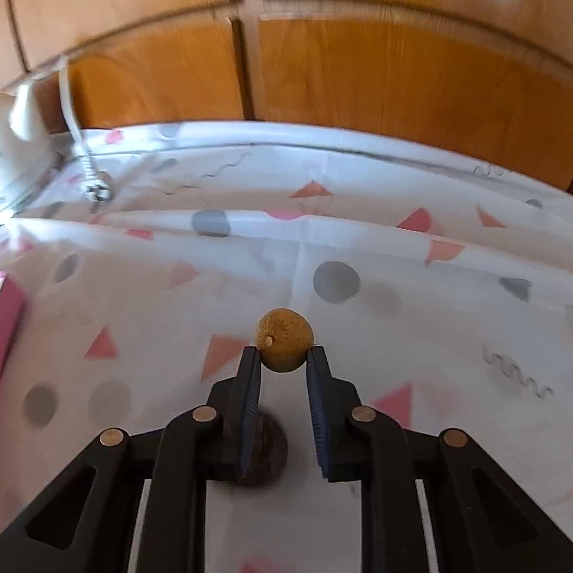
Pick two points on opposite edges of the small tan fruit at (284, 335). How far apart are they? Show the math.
Real size ≈ 2.6 cm
Opposite edges: (267, 368), (297, 313)
Size in pixels = √((297 − 267)² + (368 − 313)²) = 63 px
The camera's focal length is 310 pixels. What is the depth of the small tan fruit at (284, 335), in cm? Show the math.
Depth = focal length × real size / size in pixels = 310 × 2.6 / 63 = 12.8 cm
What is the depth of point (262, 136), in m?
0.283
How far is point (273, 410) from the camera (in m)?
0.150
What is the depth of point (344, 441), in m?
0.070
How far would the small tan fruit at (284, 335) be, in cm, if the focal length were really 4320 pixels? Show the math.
Depth = focal length × real size / size in pixels = 4320 × 2.6 / 63 = 178.3 cm
